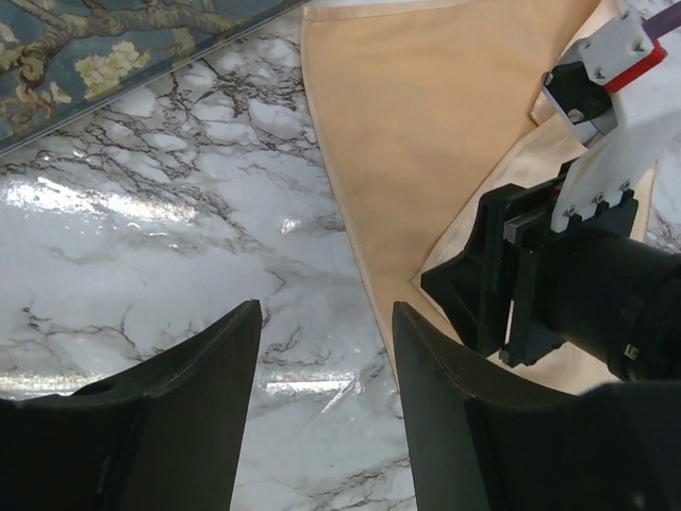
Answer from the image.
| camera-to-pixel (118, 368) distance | 10.5 inches |
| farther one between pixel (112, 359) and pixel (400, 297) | Pixel (400, 297) |
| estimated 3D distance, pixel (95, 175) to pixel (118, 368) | 4.9 inches |
